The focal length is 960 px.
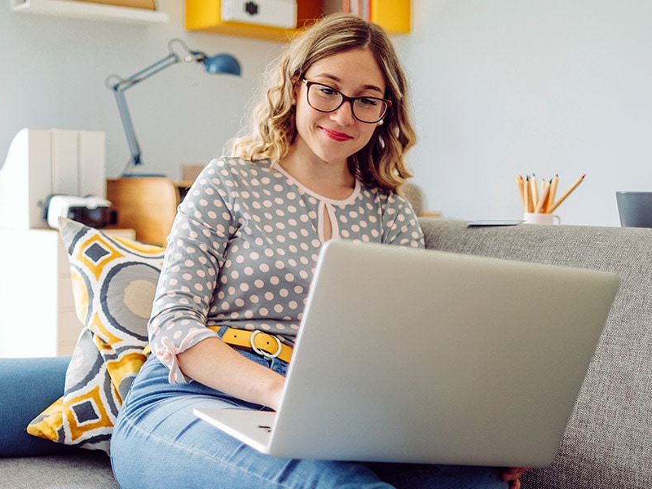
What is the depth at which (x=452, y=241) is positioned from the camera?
1.62 m

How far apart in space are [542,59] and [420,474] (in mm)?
2509

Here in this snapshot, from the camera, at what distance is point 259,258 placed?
4.49 feet

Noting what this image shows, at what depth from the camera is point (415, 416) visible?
93 centimetres

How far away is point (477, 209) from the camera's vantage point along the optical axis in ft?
11.7

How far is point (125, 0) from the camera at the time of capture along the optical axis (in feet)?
10.4

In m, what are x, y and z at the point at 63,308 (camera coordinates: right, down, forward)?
(-0.75, 0.18, 2.73)

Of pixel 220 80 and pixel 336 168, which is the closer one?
pixel 336 168

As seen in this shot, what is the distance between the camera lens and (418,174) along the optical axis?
3847 mm

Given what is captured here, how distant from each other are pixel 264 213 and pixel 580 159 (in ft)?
6.88

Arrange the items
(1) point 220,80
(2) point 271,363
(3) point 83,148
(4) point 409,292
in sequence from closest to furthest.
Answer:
1. (4) point 409,292
2. (2) point 271,363
3. (3) point 83,148
4. (1) point 220,80

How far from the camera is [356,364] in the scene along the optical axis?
2.86 ft

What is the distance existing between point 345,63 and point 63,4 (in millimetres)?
1879

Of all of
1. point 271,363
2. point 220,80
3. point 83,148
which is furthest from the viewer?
point 220,80

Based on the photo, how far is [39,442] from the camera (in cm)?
146

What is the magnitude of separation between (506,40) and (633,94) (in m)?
0.53

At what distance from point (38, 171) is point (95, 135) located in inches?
9.2

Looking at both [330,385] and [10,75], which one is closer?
[330,385]

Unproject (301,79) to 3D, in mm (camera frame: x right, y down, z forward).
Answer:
(-39, -258, 1500)

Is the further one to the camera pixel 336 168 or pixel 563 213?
pixel 563 213

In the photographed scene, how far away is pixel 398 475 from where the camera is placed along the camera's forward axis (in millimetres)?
1123

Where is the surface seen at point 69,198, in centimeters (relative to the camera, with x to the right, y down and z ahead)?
(-75, -14, 279)

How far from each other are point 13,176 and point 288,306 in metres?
1.84
